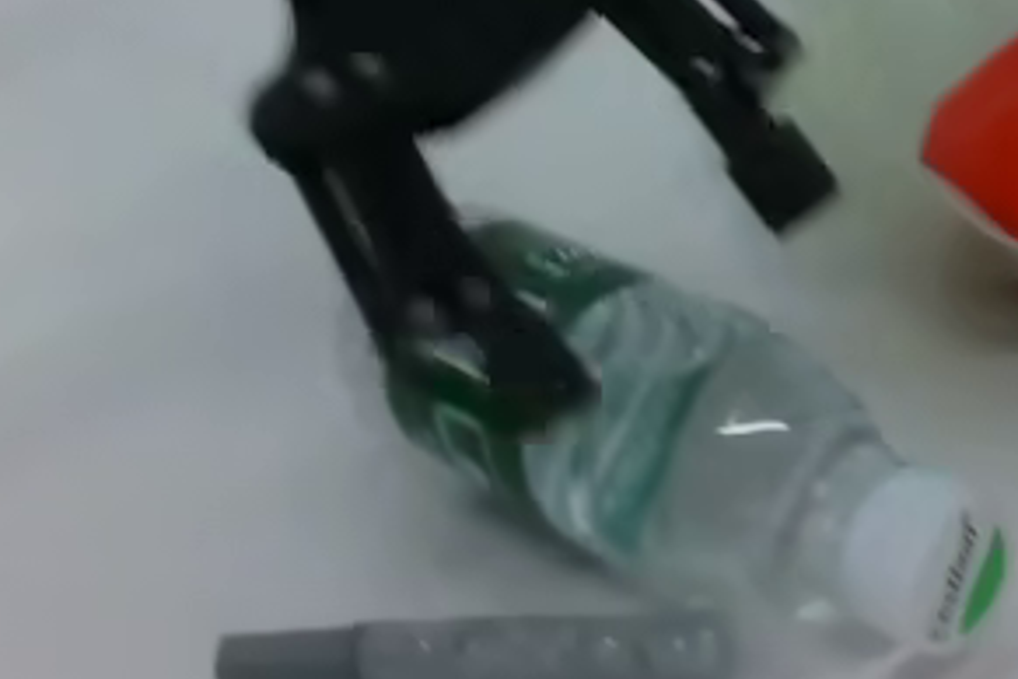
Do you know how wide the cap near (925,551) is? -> I'd put it at 0.032 m.
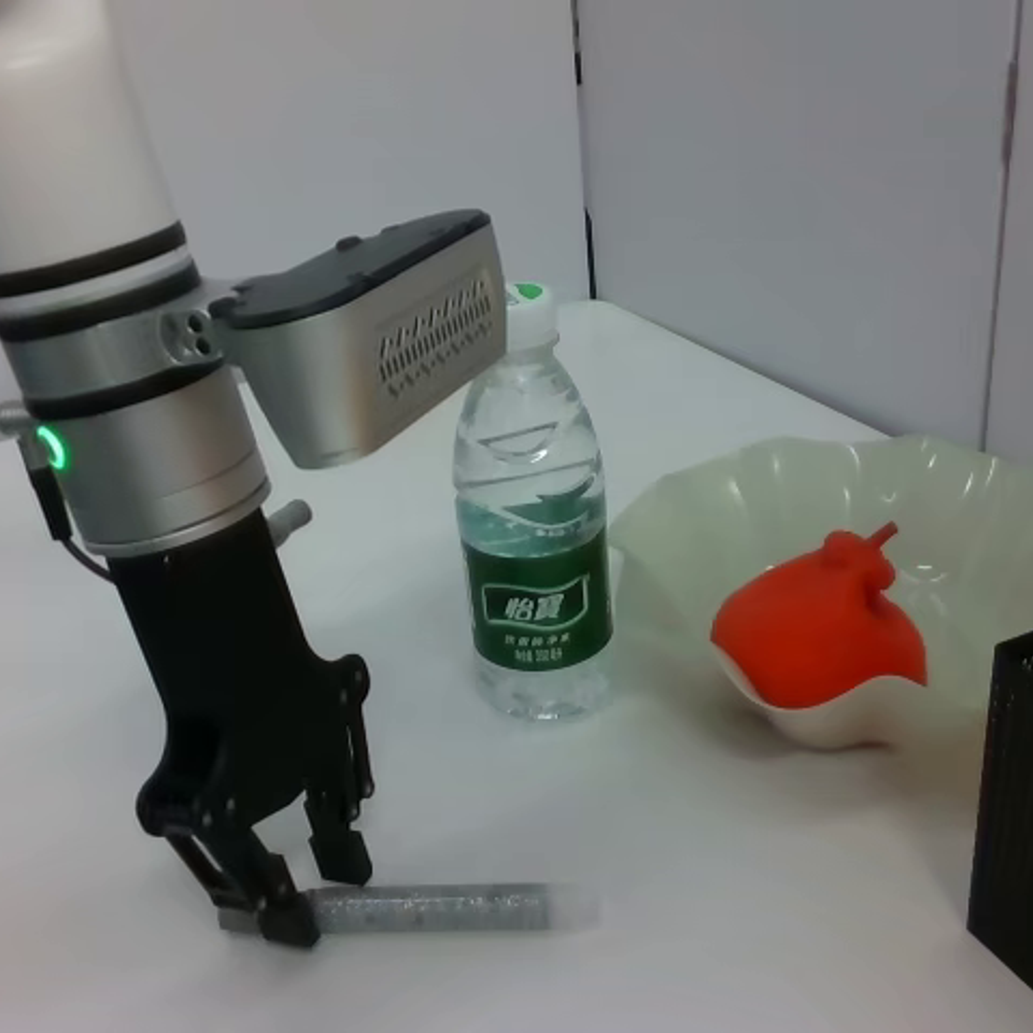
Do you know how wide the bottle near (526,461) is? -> I'd put it at 0.057 m.
